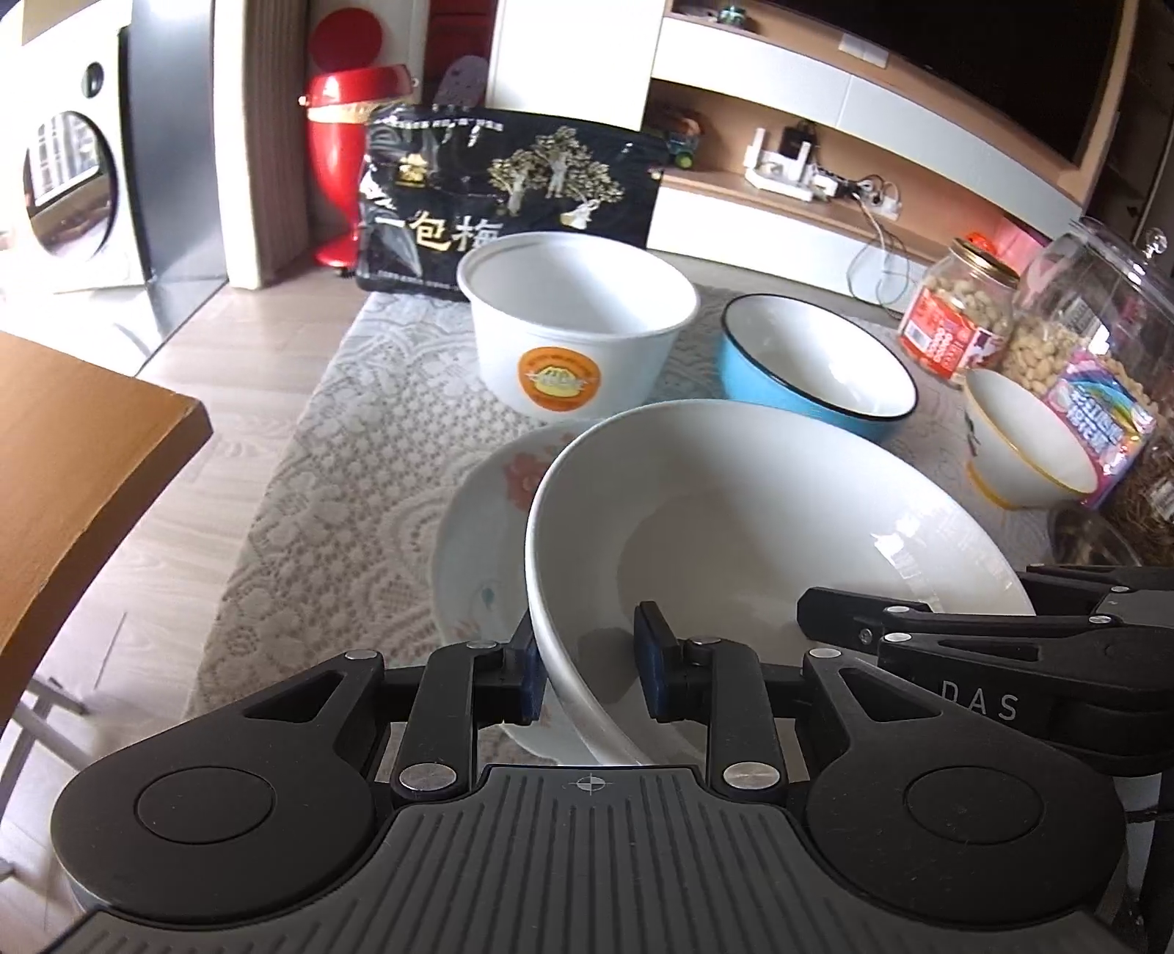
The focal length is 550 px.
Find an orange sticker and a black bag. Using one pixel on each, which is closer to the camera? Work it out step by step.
Orange sticker: at (560, 379), depth ≈ 30.2 cm
Black bag: at (450, 180), depth ≈ 36.1 cm
Compare the depths: 30.2 < 36.1
Closer: orange sticker
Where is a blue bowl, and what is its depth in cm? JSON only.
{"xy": [789, 352], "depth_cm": 38.0}
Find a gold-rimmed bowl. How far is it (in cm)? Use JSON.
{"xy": [1025, 435], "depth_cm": 39.1}
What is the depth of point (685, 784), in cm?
5.9
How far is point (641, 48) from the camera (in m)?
1.18
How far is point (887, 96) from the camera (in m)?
1.20
